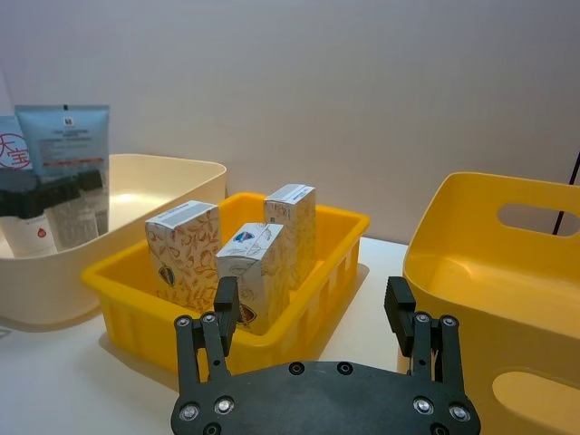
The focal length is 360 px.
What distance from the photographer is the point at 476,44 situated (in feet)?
1.293

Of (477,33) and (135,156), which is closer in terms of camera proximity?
(477,33)

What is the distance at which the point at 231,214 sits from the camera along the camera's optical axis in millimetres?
453

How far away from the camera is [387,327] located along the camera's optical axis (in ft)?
1.124

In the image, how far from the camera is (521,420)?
0.191 meters

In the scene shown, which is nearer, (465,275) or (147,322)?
(147,322)

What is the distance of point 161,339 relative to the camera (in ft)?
0.871

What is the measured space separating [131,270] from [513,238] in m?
0.418

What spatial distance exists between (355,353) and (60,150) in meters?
0.332

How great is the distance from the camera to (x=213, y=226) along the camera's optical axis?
0.338m

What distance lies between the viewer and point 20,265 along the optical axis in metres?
0.289

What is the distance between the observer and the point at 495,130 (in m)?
0.416

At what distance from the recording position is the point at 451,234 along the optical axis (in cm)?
44.1

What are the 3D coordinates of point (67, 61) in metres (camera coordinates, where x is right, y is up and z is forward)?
(-0.401, 0.280, 0.631)

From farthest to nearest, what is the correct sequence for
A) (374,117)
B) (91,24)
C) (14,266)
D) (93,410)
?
(91,24)
(374,117)
(14,266)
(93,410)

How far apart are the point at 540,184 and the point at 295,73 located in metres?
0.325

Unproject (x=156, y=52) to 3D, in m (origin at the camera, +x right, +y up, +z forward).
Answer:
(-0.212, 0.259, 0.553)

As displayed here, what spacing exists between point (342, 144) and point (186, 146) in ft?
0.882

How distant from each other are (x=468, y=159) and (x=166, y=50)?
1.526ft

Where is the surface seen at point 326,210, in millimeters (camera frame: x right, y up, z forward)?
(42, 8, 424)

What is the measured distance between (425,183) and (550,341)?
0.322 metres

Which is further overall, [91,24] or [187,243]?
[91,24]

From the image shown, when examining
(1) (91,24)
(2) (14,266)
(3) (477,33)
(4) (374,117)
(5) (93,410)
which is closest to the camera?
(5) (93,410)
